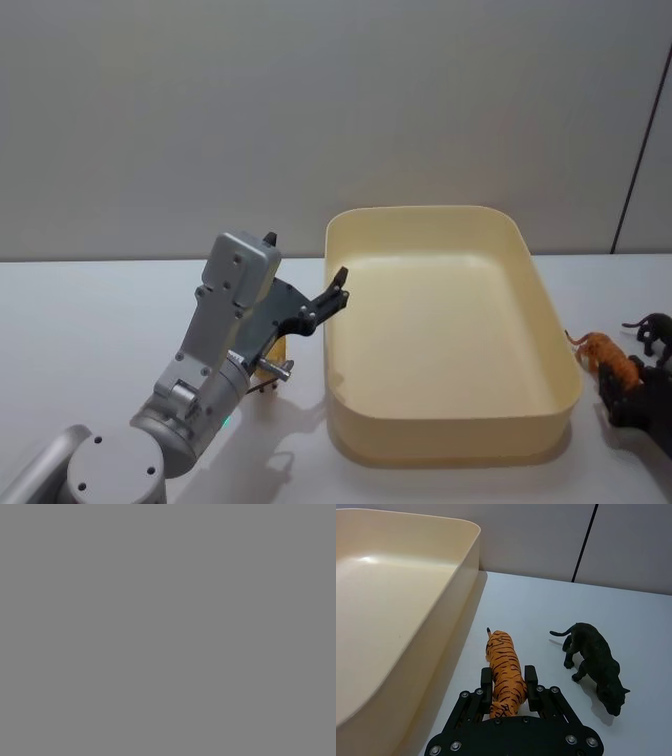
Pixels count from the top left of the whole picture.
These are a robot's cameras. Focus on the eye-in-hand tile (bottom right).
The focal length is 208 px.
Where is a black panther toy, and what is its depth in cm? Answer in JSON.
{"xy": [594, 663], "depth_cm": 17.7}
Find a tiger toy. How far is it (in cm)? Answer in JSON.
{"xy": [503, 662], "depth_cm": 16.9}
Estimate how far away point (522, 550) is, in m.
0.346
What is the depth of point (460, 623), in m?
0.272
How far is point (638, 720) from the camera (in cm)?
20.1
